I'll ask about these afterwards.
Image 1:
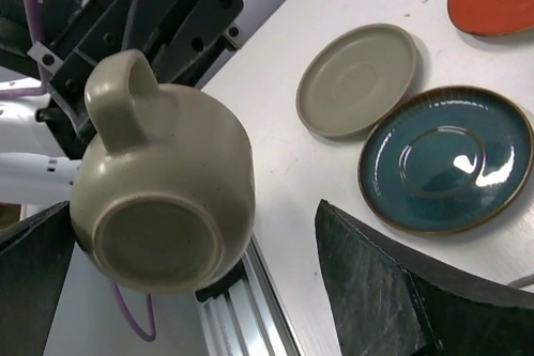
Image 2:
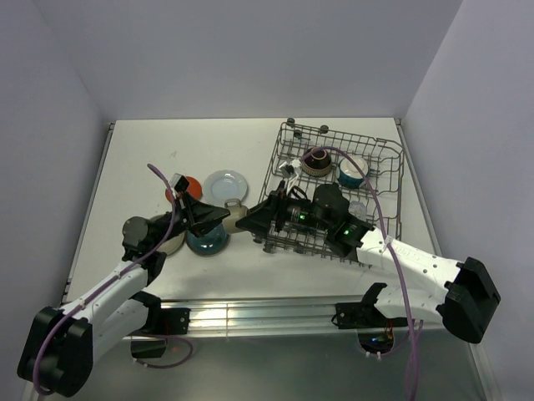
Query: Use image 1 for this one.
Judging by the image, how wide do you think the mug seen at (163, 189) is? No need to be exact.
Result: 6 cm
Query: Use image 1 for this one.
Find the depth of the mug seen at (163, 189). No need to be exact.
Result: 12 cm
